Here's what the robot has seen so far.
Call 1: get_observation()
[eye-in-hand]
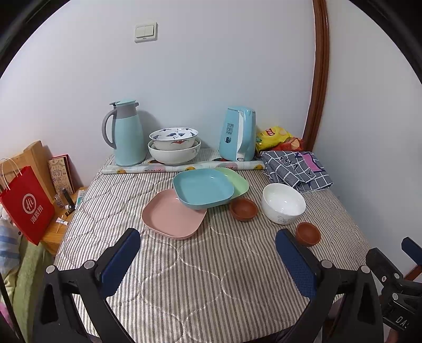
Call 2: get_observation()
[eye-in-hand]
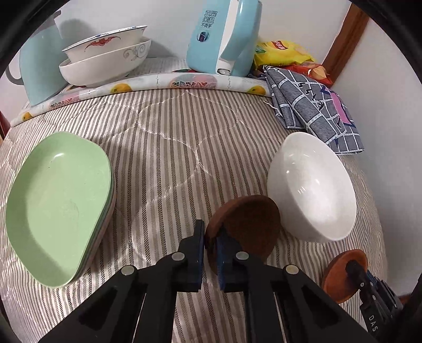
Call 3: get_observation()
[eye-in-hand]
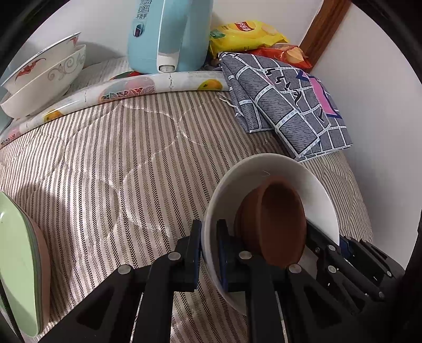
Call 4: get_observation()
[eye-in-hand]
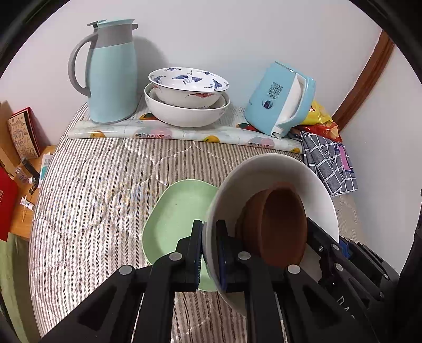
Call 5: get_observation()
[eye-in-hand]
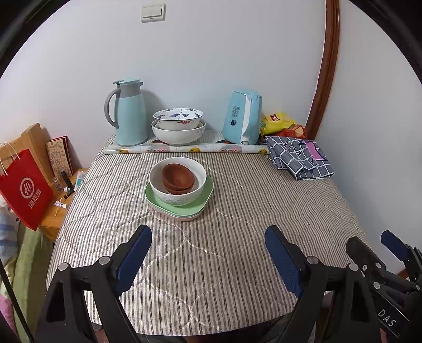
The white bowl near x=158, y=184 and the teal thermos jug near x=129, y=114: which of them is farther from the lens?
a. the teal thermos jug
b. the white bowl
a
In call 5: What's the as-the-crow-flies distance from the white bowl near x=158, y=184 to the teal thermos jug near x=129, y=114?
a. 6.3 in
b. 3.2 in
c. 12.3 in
c
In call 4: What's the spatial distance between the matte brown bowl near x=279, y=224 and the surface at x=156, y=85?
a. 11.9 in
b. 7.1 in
a
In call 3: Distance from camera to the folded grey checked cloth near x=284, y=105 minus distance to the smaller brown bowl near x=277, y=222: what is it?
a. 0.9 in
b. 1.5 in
b
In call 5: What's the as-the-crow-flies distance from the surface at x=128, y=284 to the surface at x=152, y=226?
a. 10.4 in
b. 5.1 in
a
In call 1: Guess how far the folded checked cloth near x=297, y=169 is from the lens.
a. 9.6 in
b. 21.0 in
b
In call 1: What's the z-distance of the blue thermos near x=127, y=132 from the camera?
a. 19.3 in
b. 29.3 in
a
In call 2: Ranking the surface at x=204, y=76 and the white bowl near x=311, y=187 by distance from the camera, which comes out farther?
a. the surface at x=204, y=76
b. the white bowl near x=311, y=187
a
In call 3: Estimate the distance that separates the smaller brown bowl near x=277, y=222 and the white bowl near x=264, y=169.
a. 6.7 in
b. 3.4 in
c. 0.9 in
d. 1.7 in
d
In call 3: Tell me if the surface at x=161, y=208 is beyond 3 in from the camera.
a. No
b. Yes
b
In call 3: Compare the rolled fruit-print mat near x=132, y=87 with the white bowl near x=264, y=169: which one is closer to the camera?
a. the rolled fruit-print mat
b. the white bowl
b
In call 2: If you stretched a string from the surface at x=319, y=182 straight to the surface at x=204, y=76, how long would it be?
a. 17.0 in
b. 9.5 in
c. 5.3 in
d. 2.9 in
b
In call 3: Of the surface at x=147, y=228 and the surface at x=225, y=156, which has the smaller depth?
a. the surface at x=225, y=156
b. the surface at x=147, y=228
b
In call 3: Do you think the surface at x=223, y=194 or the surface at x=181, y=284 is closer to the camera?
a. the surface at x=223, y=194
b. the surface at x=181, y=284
b
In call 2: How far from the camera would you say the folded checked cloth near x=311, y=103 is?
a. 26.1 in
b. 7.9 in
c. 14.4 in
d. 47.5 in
b
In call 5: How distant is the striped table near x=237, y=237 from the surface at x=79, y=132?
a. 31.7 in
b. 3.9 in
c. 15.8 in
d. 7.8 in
a
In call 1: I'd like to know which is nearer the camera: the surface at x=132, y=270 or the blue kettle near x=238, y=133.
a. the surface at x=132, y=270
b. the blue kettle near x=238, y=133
a
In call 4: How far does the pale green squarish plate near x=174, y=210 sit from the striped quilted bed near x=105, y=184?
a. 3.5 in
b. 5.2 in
b
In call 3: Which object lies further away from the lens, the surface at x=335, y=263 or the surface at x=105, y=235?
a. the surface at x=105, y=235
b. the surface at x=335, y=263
a
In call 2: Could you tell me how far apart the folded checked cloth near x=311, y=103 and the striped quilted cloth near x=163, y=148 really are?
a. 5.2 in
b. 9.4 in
b
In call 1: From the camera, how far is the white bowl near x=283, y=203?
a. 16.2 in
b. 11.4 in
a
